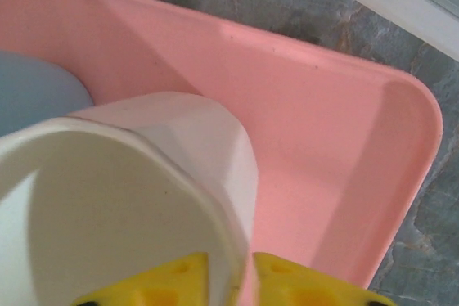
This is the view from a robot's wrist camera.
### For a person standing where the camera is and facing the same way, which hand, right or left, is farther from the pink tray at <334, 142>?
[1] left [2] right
[1]

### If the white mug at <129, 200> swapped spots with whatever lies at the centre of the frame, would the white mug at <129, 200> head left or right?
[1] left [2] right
[2]

